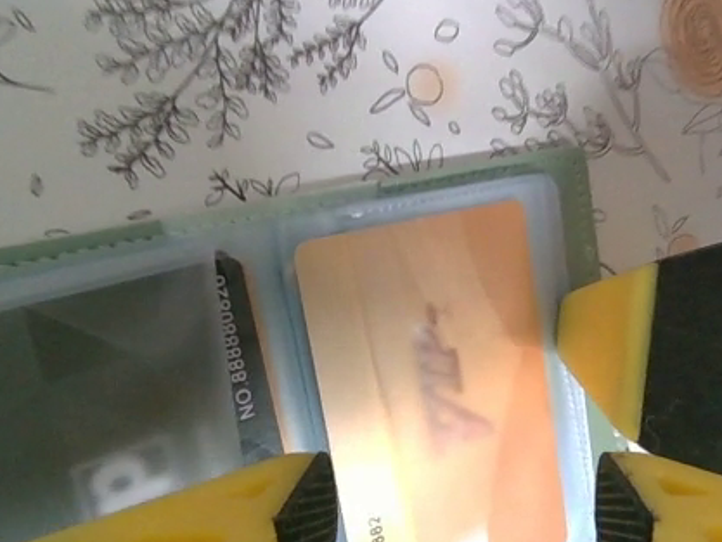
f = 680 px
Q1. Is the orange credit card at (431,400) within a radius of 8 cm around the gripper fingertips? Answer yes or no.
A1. Yes

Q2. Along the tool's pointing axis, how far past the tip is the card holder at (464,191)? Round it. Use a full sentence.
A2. Counting only the direction the gripper points, the card holder at (464,191) is ahead of the jaw tips by 8 cm.

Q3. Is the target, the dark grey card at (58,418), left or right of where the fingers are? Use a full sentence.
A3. The lateral correction needed for the dark grey card at (58,418) is to the left.

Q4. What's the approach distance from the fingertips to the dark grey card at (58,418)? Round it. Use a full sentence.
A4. Ignoring sideways offset, the dark grey card at (58,418) is ahead of the fingertips along the gripper's axis by 2 cm.

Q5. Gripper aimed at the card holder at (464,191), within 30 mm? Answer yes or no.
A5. Yes

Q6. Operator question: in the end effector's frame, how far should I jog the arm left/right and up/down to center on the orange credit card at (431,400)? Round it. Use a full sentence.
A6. The in-plane displacement from the gripper axis to the orange credit card at (431,400) amounts to 1 cm left and 3 cm down.

